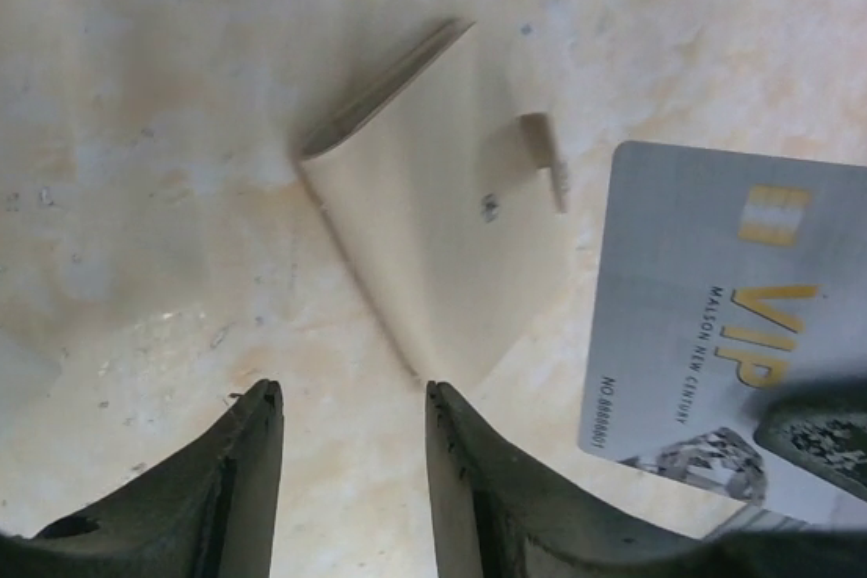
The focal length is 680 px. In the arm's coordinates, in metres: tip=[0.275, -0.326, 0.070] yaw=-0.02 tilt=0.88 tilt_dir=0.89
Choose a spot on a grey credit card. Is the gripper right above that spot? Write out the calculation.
Grey credit card: at (783, 263)
Spot straight below the gripper: (234, 345)
Offset right in the picture ≈ 0.042 m
Offset up in the picture ≈ 0.034 m
Picture right, in the arm's axes = (cos(yaw), sin(yaw)) = (cos(-0.02), sin(-0.02)) = (1.000, -0.020)
Picture up, in the arm's axes = (-sin(yaw), cos(yaw)) = (0.020, 1.000)
Move = offset right * picture right + offset up * picture up = 0.042 * (1.000, -0.020) + 0.034 * (0.020, 1.000) = (0.043, 0.033) m
New position = tip + move = (0.275, -0.326) + (0.043, 0.033) = (0.318, -0.293) m
Distance to move = sqrt(0.043^2 + 0.033^2) = 0.054 m
Lined up (within 0.02 m)? 0.054 >= 0.02, so no
